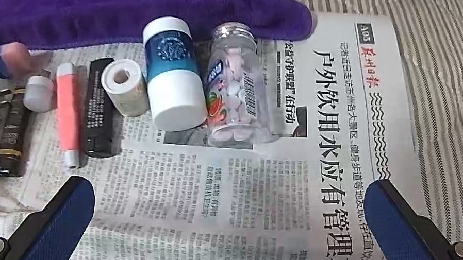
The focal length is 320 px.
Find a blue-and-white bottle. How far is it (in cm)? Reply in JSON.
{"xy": [171, 74], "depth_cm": 19.4}
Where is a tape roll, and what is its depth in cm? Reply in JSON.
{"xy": [125, 87], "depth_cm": 19.8}
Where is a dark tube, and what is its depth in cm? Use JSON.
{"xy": [13, 138], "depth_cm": 19.8}
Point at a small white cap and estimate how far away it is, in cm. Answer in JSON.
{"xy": [38, 93], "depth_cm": 21.0}
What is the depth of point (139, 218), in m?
0.174
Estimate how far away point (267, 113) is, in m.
0.203
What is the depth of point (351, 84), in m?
0.220
